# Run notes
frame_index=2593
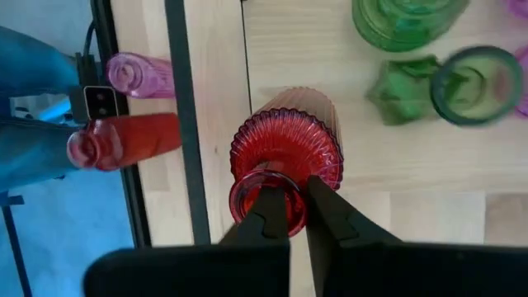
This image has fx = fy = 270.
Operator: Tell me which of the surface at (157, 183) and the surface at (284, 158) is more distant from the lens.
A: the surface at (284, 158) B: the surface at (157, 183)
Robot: B
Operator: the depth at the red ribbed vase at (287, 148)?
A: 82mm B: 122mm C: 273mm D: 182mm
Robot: B
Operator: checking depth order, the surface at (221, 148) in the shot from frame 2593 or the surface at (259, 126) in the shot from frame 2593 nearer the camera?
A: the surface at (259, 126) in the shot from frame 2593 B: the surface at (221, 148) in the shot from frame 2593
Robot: A
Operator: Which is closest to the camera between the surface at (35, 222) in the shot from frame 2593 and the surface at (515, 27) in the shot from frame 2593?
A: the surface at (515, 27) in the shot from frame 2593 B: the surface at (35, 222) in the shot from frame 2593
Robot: A
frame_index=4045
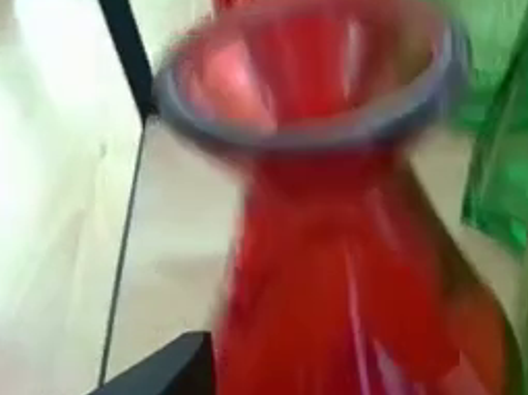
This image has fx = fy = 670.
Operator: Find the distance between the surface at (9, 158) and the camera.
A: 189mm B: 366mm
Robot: B
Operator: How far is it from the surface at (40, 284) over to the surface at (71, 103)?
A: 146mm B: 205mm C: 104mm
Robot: A
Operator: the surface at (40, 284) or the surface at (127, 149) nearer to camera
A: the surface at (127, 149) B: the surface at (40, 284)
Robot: B
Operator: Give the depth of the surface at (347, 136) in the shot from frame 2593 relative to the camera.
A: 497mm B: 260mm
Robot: B
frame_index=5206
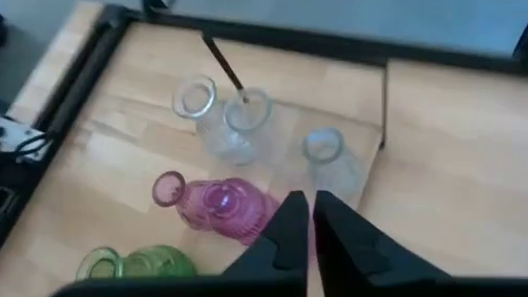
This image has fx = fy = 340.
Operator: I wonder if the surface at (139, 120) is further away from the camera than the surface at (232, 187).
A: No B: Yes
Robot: B
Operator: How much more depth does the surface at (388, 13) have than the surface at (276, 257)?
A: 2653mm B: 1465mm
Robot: B
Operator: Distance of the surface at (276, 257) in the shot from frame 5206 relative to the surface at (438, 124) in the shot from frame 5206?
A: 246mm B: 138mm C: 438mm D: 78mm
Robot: C
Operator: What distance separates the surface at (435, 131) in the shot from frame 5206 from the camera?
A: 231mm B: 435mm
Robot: B
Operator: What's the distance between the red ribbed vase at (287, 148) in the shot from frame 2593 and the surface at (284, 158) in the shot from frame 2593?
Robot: 5mm
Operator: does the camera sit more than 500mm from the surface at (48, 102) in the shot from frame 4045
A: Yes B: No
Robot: B
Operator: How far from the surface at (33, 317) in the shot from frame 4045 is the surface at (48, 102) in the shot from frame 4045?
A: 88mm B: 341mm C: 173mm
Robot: C
